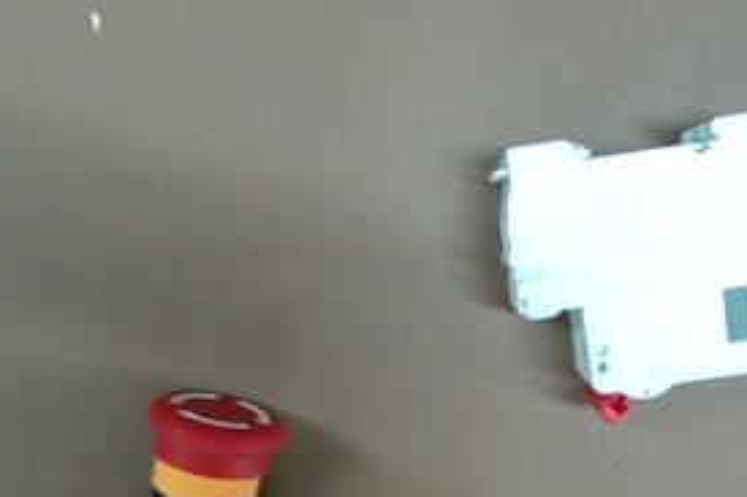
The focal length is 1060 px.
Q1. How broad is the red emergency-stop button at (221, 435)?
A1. Roughly 0.035 m

